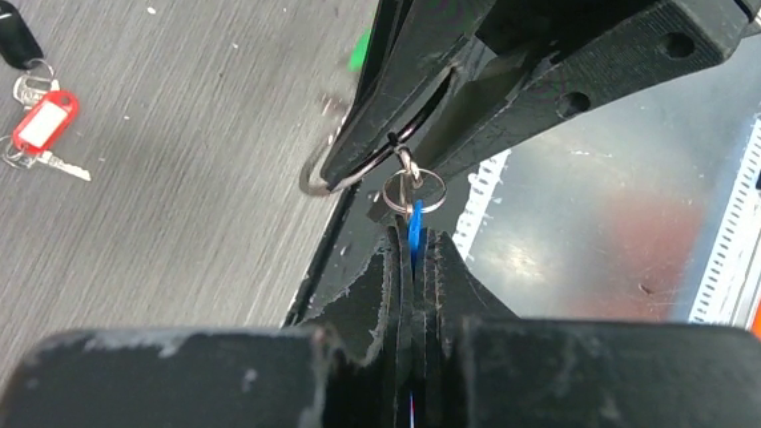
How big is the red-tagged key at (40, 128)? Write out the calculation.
Actual size ≈ 4.8 cm
Endpoints: (21, 150), (70, 94)
Apparent size = sqrt((70 - 21)^2 + (150 - 94)^2) = 74 px
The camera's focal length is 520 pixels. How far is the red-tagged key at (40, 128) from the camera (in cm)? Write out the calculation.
Distance = focal length * actual size / apparent size = 520 * 4.8 / 74 = 33.7 cm
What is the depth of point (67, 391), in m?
0.03
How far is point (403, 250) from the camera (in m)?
0.12
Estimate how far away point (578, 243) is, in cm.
56.3
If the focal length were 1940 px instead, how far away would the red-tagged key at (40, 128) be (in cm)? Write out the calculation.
Distance = focal length * actual size / apparent size = 1940 * 4.8 / 74 = 125.8 cm
